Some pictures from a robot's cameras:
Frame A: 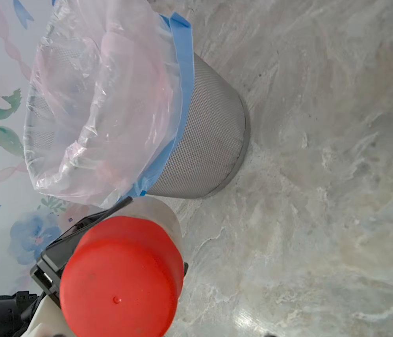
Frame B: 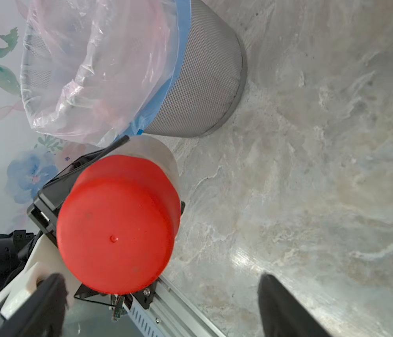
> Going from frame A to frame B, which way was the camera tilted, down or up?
down
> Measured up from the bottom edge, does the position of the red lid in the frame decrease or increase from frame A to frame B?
increase
